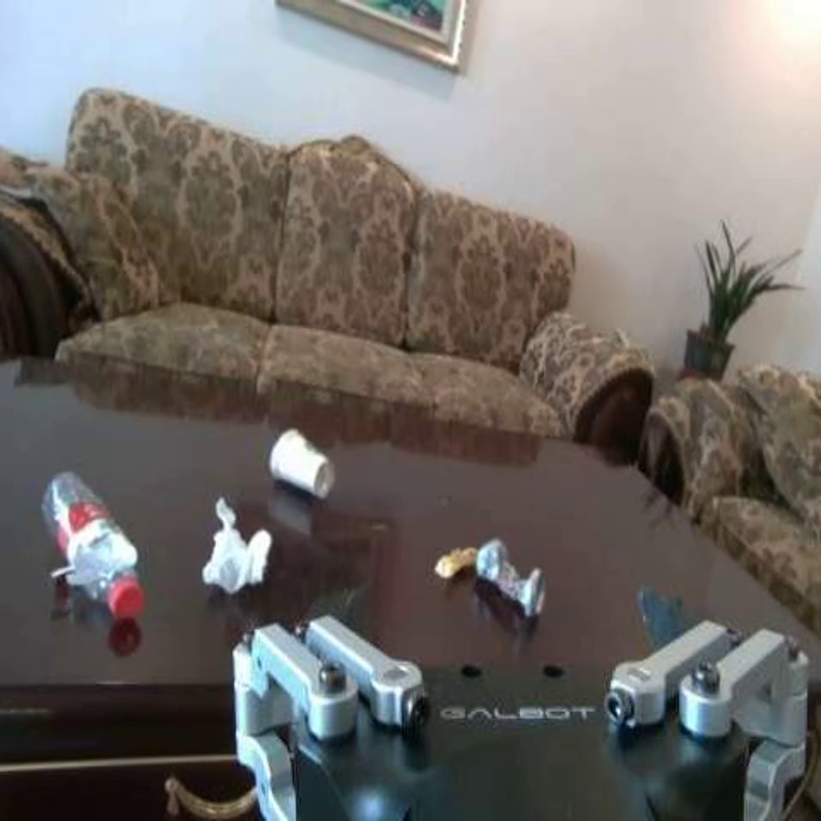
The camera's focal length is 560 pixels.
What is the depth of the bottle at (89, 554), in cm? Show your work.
Actual size ≈ 18.6 cm
Edge pixels: (45, 492), (133, 616)
Apparent size = √((133 - 45)² + (616 - 492)²) = 152 px
Depth = focal length × actual size / apparent size = 560 × 18.6 / 152 = 68.5 cm
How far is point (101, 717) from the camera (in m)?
0.586
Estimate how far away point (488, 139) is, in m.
2.700
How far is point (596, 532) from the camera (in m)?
1.189
